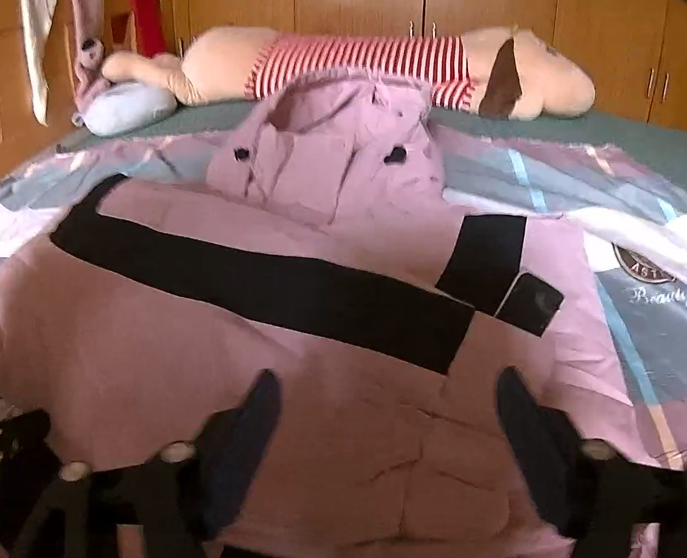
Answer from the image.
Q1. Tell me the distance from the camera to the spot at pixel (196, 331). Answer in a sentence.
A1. The spot at pixel (196, 331) is at a depth of 176 mm.

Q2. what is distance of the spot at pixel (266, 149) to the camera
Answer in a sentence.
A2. The distance between the camera and the spot at pixel (266, 149) comes out to 376 mm.

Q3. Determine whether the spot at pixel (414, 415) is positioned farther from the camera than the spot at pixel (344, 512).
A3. yes

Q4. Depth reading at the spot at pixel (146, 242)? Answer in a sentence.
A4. Relative to the camera, the spot at pixel (146, 242) sits at a depth of 220 mm.

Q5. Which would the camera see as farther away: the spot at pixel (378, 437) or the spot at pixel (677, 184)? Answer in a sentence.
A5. Of the spot at pixel (378, 437) and the spot at pixel (677, 184), the camera is farther from the spot at pixel (677, 184).

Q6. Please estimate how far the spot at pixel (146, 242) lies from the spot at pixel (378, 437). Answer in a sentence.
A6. Between the spot at pixel (146, 242) and the spot at pixel (378, 437), the distance is 178 mm.

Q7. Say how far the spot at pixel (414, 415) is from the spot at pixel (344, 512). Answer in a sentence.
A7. The real-world distance between the spot at pixel (414, 415) and the spot at pixel (344, 512) is approximately 50 mm.

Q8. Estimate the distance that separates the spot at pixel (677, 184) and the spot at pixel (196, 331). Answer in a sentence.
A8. The estimated distance from the spot at pixel (196, 331) to the spot at pixel (677, 184) is 765 mm.

